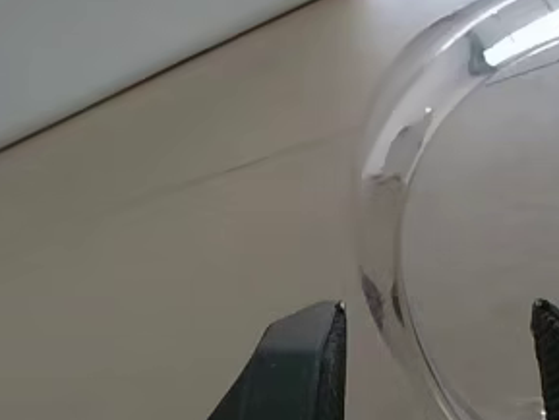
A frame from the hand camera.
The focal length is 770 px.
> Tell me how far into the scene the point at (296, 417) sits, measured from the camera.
7.0 cm
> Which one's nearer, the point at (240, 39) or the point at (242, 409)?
the point at (242, 409)
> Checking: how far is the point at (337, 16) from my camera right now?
39.5 cm
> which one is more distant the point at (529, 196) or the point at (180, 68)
the point at (180, 68)
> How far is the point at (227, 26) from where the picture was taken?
40.3 cm
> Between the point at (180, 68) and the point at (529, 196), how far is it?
25.9 cm
